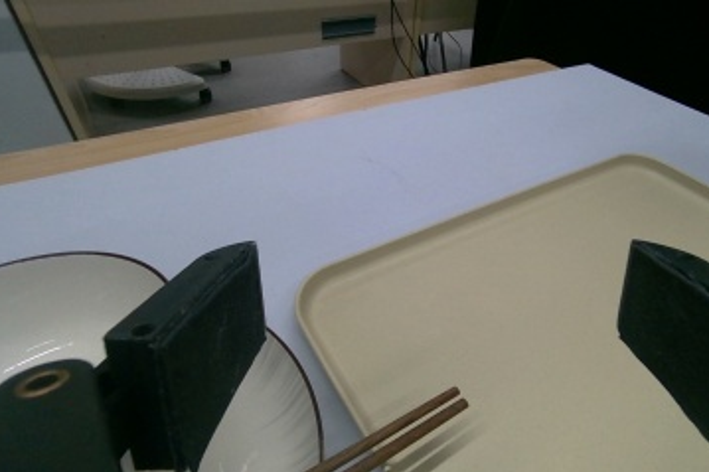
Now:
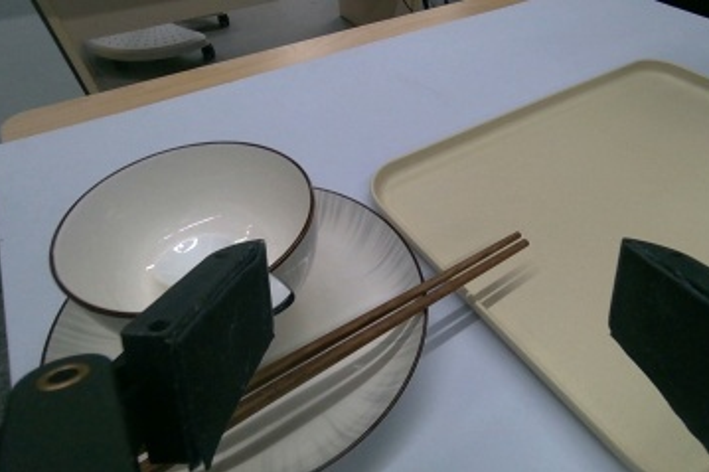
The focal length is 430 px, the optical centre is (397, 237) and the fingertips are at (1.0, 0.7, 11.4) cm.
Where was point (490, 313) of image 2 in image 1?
out of view
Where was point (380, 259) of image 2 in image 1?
[282, 408]
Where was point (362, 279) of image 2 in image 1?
[254, 434]
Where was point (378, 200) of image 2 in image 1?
[301, 318]
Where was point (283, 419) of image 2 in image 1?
out of view
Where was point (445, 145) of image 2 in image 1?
[395, 246]
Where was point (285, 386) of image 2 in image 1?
out of view
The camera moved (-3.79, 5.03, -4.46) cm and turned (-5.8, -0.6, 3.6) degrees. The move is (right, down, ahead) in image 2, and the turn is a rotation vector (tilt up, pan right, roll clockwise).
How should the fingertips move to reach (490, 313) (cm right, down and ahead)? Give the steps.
In image 1: out of view, so can't triangulate
Depth by eye ≈ 23.5 cm
Right of the camera = (x - centre x) × depth / focal length = (490 - 397) × 23.5 / 430 = 5.1 cm
Down from the camera = (y - centre y) × depth / focal length = (313 - 237) × 23.5 / 430 = 4.2 cm
Offset = (right, down, depth) - fingertips = (5.1, 4.2, 23.5) - (1.0, 0.7, 11.4) = (4.1, 3.5, 12.1) cm
Is that point where the fingertips would close? no
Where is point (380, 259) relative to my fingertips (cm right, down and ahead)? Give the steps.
In image 1: (282, 408)
Lens distortion: small
Corrected for the turn = (282, 408) rotated by (5.8, 0.6, -3.6) degrees = (300, 365)
Parallax in y = 365 - 259 = 106 px
Pixels from centre = 365 - 237 = 128 px
Depth = (focal length × move down - pixels from centre × move ahead) / parallax = (430 × 5.03 - 128 × (-4.46)) / 106 = (2162.9 - (-570.88)) / 106 = 2733.78 / 106 = 25.8 cm
Right of the camera = (x - centre x) × depth / focal length = (380 - 397) × 25.8 / 430 = -1.0 cm
Down from the camera = (y - centre y) × depth / focal length = (259 - 237) × 25.8 / 430 = 1.3 cm
Offset = (right, down, depth) - fingertips = (-1.0, 1.3, 25.8) - (1.0, 0.7, 11.4) = (-2.0, 0.6, 14.4) cm
Is that point where the fingertips would close? no
